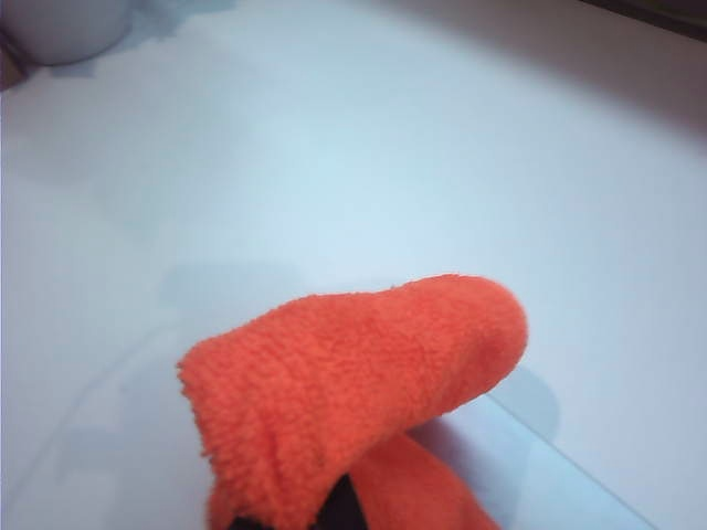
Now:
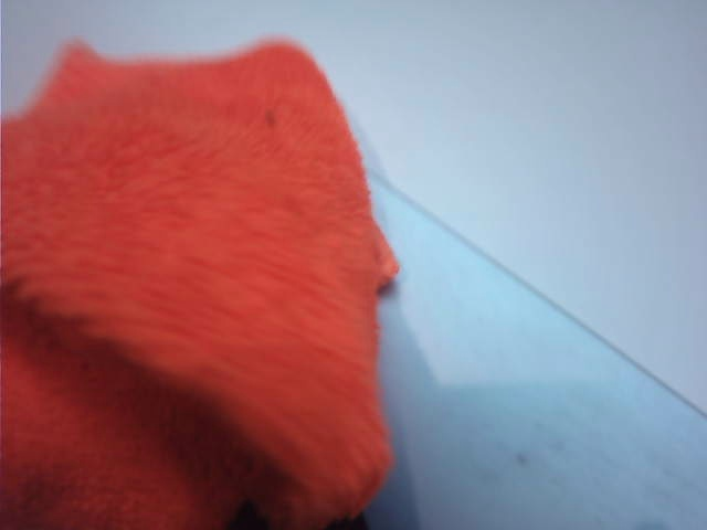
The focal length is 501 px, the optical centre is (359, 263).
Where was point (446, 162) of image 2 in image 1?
[527, 389]
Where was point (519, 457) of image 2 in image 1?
out of view
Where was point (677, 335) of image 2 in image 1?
[675, 509]
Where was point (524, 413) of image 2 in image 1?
out of view
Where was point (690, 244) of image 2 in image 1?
[680, 451]
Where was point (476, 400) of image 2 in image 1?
out of view
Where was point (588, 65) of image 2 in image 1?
[608, 330]
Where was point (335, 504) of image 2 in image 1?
on the gripper
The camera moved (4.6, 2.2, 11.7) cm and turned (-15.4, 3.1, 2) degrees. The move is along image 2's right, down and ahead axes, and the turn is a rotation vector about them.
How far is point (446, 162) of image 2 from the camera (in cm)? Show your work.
Match in image 1: (527, 389)
Lens distortion: small
Without the rotation = (527, 389) rotated by (15.4, -3.1, -2) degrees = (495, 246)
Disparity in y = 246 - 162 = 84 px
Pixels from centre = 246 - 263 = -17 px
Depth = (focal length * move down - pixels from centre * move ahead) / disparity = (501 * 2.2 - (-17) * 11.7) / 84 = (1102.2 - (-198.9)) / 84 = 1301.1 / 84 = 15.5 cm
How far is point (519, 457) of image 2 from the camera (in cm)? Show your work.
Match in image 1: out of view, so can't triangulate
Depth: about 10.7 cm
